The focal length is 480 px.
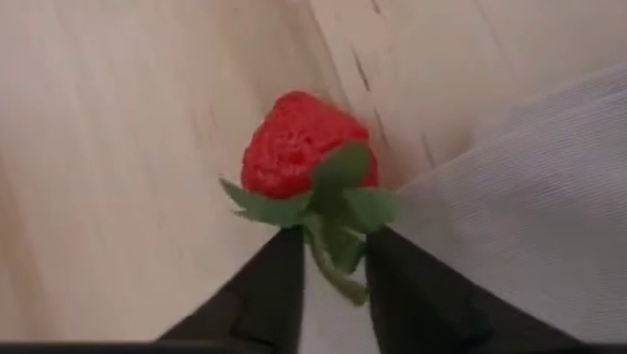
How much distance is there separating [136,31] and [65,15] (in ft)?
0.109

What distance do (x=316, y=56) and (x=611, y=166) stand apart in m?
0.075

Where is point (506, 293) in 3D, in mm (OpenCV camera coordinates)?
(43, 26, 108)

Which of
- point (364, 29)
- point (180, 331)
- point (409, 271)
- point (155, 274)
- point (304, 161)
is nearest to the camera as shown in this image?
point (180, 331)

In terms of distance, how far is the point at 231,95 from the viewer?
0.140 metres

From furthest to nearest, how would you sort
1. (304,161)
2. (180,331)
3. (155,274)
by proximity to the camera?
(155,274)
(304,161)
(180,331)

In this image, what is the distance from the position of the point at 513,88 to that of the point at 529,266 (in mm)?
41

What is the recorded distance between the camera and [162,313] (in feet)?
0.494

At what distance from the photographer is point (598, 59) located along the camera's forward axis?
0.106 metres

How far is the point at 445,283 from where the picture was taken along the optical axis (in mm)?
77

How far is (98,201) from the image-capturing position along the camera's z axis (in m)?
0.159

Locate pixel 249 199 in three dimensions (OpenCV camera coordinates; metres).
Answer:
(-0.015, 0.005, 0.110)

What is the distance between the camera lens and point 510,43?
0.113 metres

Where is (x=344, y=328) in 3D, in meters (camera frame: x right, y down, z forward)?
(0.008, 0.040, 0.126)

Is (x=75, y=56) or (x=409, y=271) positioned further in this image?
(x=75, y=56)

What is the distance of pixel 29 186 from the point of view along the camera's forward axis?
0.170 m

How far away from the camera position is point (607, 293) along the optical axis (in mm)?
99

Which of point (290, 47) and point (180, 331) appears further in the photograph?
point (290, 47)

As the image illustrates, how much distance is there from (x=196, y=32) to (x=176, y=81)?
0.054 feet

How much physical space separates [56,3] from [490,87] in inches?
5.89

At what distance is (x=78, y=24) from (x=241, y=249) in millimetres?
99

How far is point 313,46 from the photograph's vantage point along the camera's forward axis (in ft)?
0.430

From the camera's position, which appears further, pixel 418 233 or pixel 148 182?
pixel 148 182
